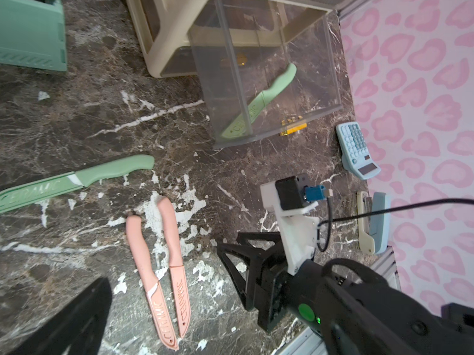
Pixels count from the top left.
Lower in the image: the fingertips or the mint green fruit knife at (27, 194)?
In the image, the fingertips appear lower than the mint green fruit knife at (27, 194).

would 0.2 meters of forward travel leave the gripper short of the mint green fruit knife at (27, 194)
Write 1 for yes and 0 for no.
0

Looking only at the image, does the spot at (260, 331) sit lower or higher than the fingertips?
In the image, the spot at (260, 331) appears lower than the fingertips.

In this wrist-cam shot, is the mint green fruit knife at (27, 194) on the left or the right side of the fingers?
Relative to the end effector, the mint green fruit knife at (27, 194) falls on the left.

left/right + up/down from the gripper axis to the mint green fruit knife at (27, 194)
In the end effector's frame, pointing the fingers straight at the mint green fruit knife at (27, 194) calls for a shift of 0.181 meters left and 0.026 meters down.

